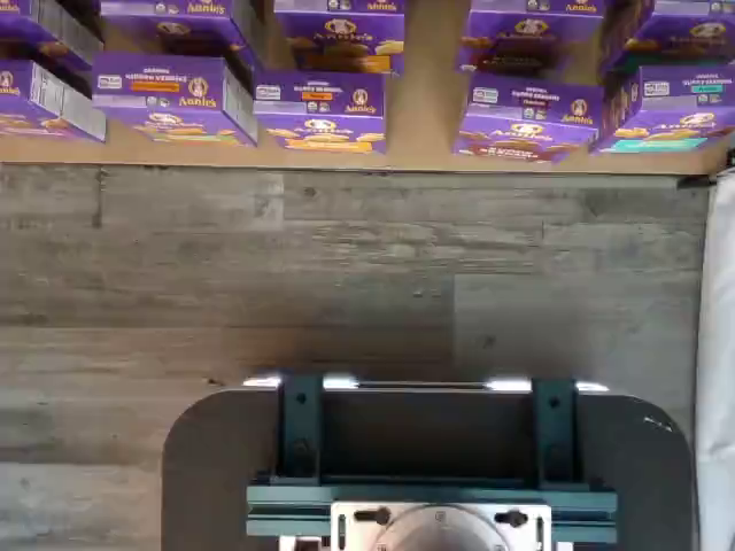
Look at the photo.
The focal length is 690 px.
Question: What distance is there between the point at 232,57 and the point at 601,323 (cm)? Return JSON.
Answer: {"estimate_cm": 59}

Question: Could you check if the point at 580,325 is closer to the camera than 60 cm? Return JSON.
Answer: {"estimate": false}

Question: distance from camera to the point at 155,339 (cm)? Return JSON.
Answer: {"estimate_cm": 98}

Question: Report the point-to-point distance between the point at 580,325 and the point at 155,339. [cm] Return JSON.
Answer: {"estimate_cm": 59}

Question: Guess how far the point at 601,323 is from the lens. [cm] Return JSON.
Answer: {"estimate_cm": 96}

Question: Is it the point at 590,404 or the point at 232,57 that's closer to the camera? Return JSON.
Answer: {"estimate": "point at 590,404"}

